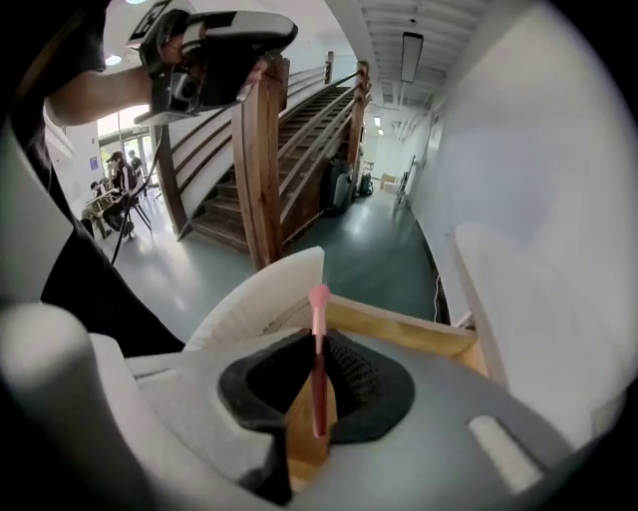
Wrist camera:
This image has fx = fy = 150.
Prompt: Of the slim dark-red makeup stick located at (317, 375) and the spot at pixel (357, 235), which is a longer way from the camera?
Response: the spot at pixel (357, 235)

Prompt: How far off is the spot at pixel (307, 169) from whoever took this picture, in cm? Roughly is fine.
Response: 154 cm

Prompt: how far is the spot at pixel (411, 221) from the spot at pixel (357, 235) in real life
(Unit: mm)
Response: 1491 mm

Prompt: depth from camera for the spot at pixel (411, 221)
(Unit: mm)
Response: 2633 mm

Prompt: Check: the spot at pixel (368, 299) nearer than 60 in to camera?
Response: yes

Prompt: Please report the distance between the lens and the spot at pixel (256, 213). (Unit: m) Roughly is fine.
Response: 0.78 m

